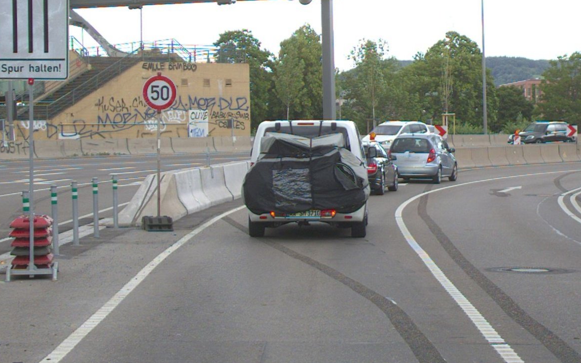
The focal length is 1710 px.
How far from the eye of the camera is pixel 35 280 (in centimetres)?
1926

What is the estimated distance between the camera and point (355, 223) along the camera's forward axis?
2567 centimetres

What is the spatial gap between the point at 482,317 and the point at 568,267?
6.83 meters

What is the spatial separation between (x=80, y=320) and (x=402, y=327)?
117 inches

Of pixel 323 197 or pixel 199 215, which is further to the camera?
pixel 199 215

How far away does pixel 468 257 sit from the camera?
78.0 feet

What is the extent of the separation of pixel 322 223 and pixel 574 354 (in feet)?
39.4

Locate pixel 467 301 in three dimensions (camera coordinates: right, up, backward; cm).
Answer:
(177, -119, -1707)

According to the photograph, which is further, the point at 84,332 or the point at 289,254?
the point at 289,254

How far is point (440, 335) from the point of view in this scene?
1412 centimetres

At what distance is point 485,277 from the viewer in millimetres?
20000

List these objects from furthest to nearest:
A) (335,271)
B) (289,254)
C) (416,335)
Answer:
1. (289,254)
2. (335,271)
3. (416,335)

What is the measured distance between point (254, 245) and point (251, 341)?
12.0m

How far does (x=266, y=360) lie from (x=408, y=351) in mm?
1205

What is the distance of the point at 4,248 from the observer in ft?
82.2

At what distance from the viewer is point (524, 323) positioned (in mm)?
15162

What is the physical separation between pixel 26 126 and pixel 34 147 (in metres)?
10.6

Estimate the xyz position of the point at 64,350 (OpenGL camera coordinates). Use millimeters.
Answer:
(-1746, -1293, -13228)

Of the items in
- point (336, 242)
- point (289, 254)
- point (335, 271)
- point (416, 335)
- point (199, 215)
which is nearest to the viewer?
point (416, 335)

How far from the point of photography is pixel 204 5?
191ft

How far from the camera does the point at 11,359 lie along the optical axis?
1257cm

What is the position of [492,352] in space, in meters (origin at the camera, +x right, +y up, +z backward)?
(1.55, -1.31, -13.08)
